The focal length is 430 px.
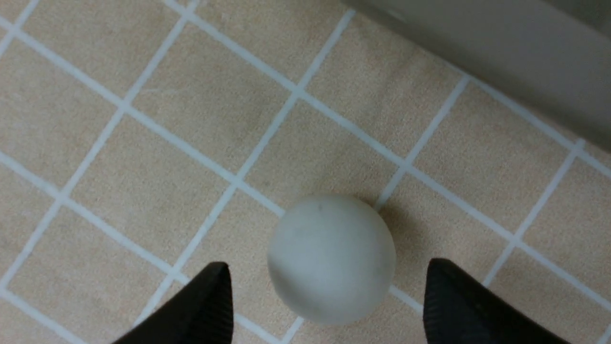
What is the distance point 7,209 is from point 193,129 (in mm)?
72

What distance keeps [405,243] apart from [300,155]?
49mm

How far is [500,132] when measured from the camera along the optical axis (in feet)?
0.509

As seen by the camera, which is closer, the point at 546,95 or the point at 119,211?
the point at 546,95

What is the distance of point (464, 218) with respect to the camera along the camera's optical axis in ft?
0.511

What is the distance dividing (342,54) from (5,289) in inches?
5.77

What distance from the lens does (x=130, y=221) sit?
0.154 m

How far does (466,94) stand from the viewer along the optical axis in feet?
0.508

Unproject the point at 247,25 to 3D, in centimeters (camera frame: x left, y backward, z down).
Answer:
(2.4, -15.4, -5.5)

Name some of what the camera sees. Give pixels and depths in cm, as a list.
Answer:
- white ball [331, 257]: 12.1 cm
- box wall [501, 61]: 6.7 cm

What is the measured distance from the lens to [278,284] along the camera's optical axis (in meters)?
0.128

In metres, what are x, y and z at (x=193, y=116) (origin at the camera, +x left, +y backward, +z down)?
(0.043, -0.154, -0.022)

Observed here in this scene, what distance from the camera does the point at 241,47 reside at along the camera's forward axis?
15.4cm

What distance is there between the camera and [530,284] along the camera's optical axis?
156 mm

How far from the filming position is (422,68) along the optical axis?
0.155 meters

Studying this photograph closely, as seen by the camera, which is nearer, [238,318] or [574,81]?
[574,81]

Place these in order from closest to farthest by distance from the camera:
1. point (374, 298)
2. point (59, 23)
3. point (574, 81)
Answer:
1. point (574, 81)
2. point (374, 298)
3. point (59, 23)

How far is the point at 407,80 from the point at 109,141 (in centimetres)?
10.8
